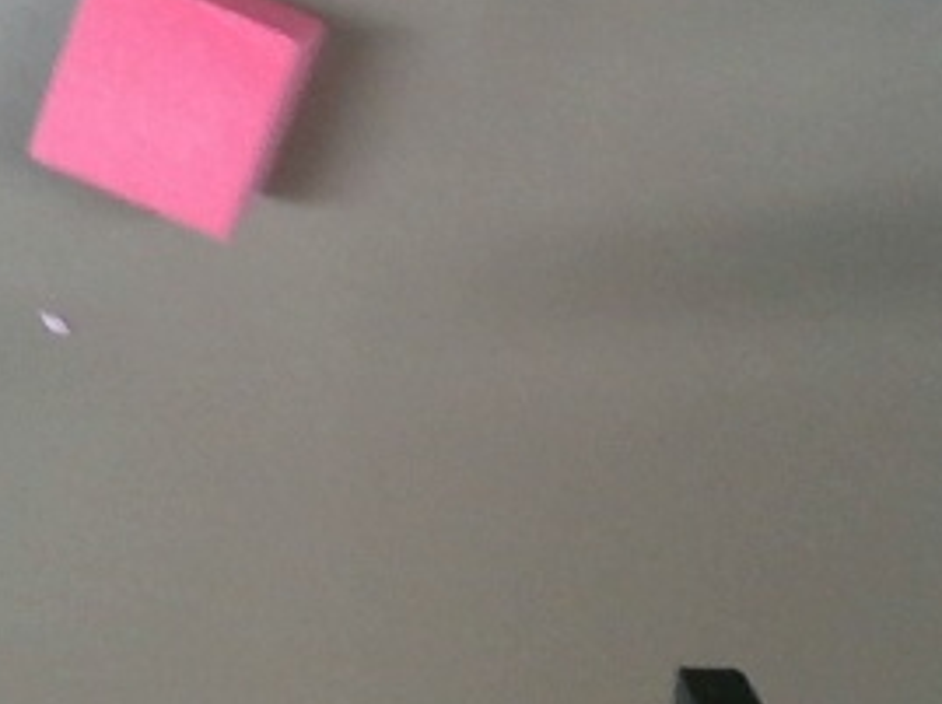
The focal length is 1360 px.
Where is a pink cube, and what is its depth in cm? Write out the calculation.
Location: (183, 68)
Endpoints: (65, 42), (281, 134)
Size in the image = √((281 − 65)² + (134 − 42)²) = 235 px
Physical size ≈ 6.4 cm
Distance = focal length × physical size ÷ size in the image = 1360 × 6.4 ÷ 235 = 37.0 cm
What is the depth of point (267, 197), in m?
0.437
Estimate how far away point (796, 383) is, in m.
0.439
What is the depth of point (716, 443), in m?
0.445
